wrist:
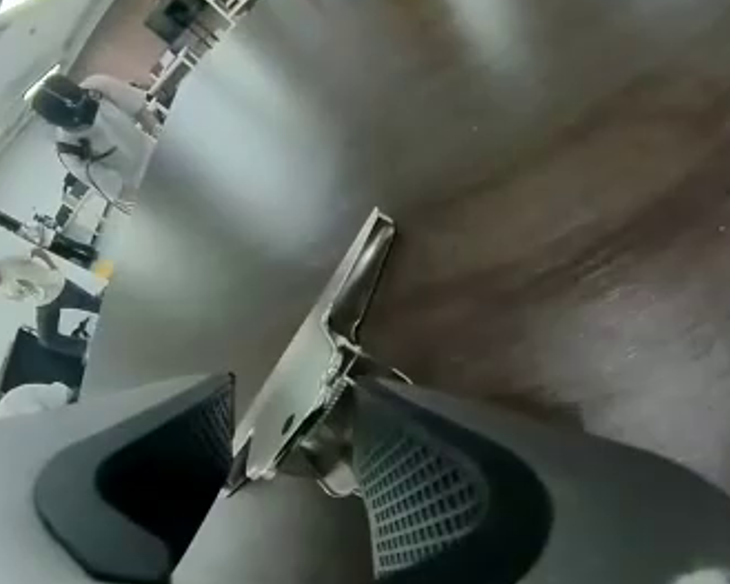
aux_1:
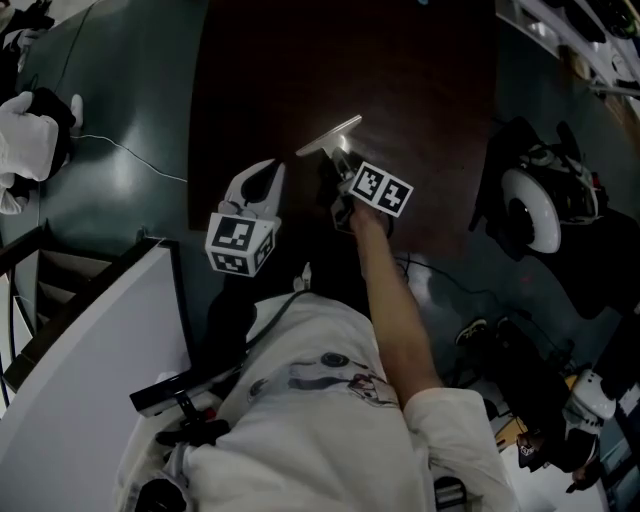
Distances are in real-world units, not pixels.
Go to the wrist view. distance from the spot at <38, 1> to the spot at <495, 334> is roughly 491 cm
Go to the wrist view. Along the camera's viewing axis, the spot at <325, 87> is 26 cm out.
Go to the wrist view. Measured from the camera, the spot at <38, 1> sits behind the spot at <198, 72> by 99 cm.
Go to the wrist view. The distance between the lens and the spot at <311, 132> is 25 cm.
